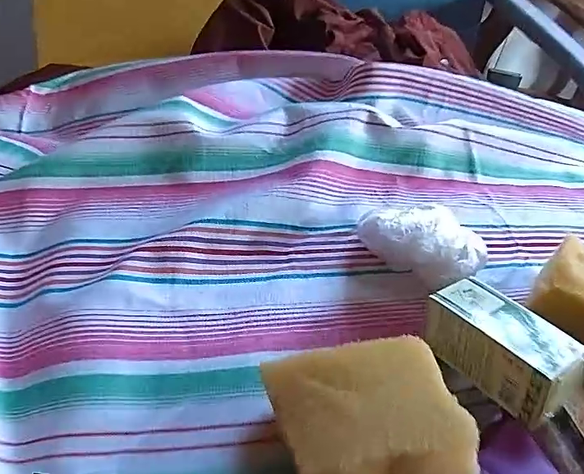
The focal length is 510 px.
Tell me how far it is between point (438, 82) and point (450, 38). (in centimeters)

37.4

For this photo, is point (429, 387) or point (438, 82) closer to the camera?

point (429, 387)

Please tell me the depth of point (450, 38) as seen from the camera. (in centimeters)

66.7

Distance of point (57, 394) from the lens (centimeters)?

18.0

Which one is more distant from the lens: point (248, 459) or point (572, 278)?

point (572, 278)

